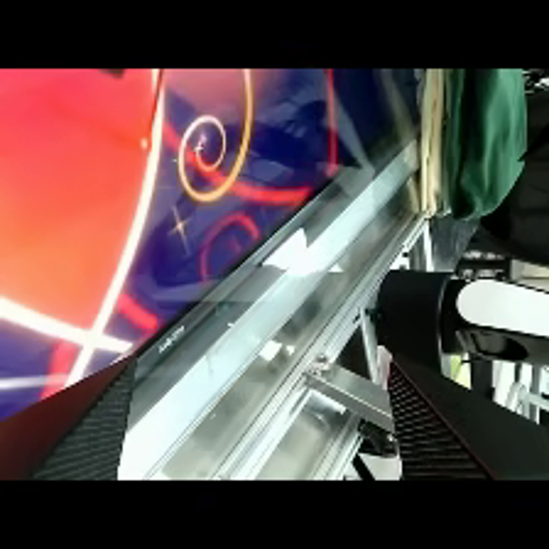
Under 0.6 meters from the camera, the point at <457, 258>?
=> no
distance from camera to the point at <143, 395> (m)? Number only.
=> 0.400
